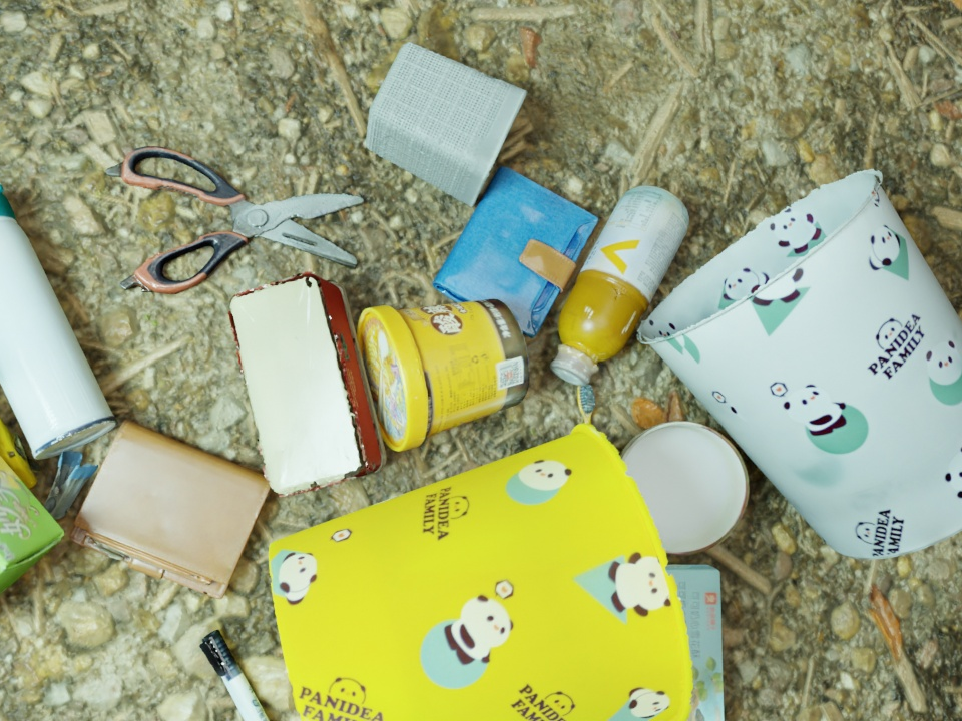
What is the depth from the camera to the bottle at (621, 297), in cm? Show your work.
Edge pixels: (665, 190), (566, 382)
Actual size parallel to the image plane ≈ 19.3 cm
Size in the image = √((665 − 566)² + (382 − 190)²) = 216 px
Focal length ≈ 920 px
Distance = focal length × actual size ÷ size in the image = 920 × 19.3 ÷ 216 = 82.2 cm
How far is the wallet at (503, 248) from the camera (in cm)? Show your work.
Edge pixels: (522, 175), (454, 301)
Actual size parallel to the image plane ≈ 12.9 cm
Size in the image = √((522 − 454)² + (301 − 175)²) = 143 px
Distance = focal length × actual size ÷ size in the image = 920 × 12.9 ÷ 143 = 83.0 cm
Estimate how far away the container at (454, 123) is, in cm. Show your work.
Edge pixels: (377, 90), (502, 146)
Actual size parallel to the image plane ≈ 12.0 cm
Size in the image = √((502 − 377)² + (146 − 90)²) = 137 px
Distance = focal length × actual size ÷ size in the image = 920 × 12.0 ÷ 137 = 80.6 cm
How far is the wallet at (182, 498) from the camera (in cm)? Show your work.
Edge pixels: (95, 476), (247, 541)
Actual size parallel to the image plane ≈ 13.3 cm
Size in the image = √((247 − 95)² + (541 − 476)²) = 165 px
Distance = focal length × actual size ÷ size in the image = 920 × 13.3 ÷ 165 = 74.2 cm
